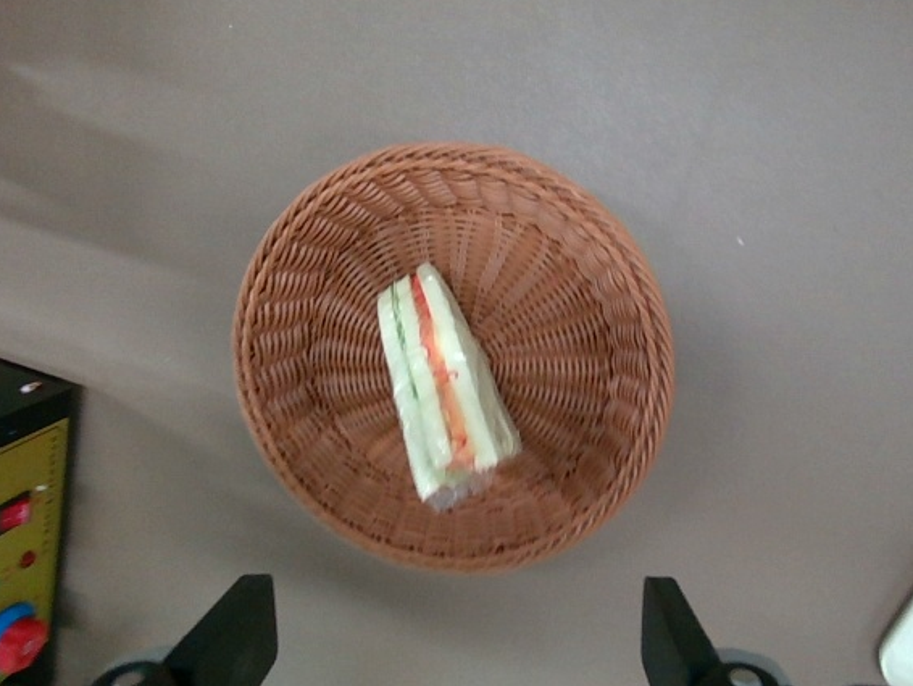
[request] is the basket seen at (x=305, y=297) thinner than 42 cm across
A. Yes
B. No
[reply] A
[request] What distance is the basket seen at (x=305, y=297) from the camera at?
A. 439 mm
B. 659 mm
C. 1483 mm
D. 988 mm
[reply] A
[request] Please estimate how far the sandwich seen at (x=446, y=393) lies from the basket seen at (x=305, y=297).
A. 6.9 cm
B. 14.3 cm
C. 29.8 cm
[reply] B
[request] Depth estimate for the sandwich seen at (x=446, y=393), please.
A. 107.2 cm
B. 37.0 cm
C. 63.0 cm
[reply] B
